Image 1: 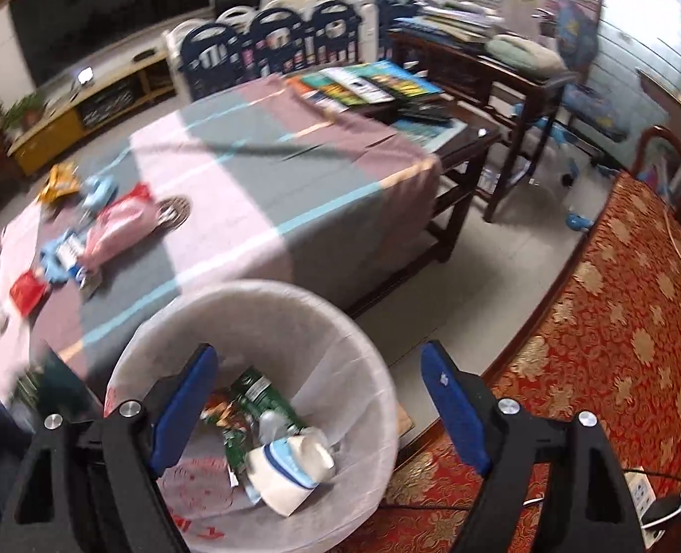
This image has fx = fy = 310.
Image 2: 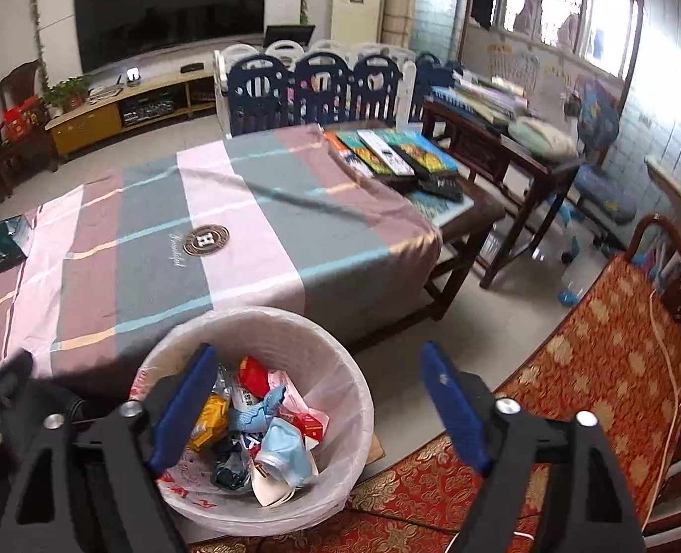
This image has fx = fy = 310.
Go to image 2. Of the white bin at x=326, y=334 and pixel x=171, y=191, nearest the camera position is the white bin at x=326, y=334.
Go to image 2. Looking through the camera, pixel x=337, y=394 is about 35.3 centimetres away.
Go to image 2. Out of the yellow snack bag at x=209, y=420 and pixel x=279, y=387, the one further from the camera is pixel x=279, y=387.
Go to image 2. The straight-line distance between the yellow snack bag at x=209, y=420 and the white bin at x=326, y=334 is 18.0 centimetres.
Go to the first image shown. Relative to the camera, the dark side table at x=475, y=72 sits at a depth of 66.1 centimetres.
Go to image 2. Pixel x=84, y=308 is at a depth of 34.9 centimetres.
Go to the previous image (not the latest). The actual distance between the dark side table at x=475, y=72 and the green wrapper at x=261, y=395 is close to 92.4 centimetres.
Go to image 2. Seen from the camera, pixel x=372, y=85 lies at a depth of 168.2 centimetres.
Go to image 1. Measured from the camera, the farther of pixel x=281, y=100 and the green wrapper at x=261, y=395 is pixel x=281, y=100.
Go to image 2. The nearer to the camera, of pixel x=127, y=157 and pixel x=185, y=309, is pixel x=185, y=309.
